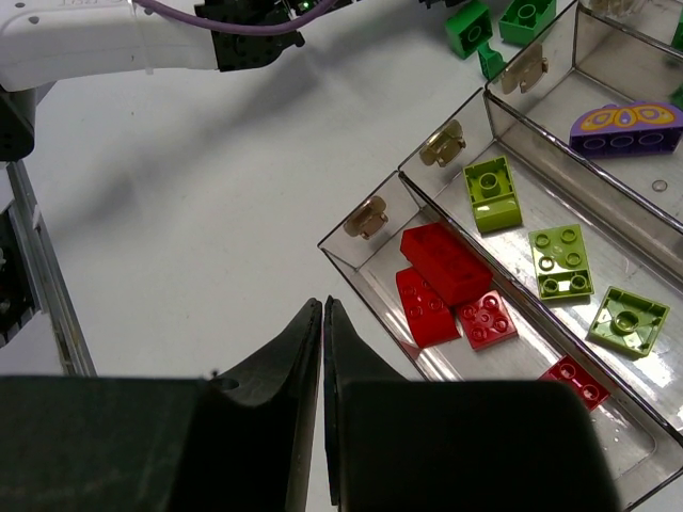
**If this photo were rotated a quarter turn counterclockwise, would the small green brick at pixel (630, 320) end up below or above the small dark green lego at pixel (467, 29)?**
above

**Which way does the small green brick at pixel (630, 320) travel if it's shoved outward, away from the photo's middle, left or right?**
right

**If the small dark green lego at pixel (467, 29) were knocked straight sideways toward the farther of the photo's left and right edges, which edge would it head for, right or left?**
left

